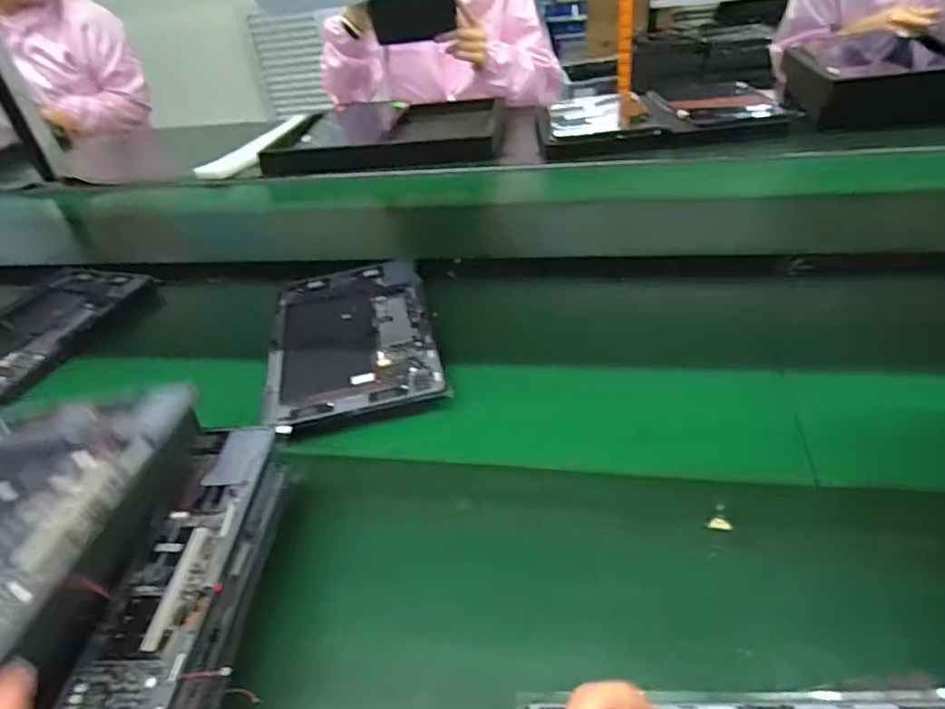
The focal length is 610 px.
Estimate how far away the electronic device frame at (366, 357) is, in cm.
62.4
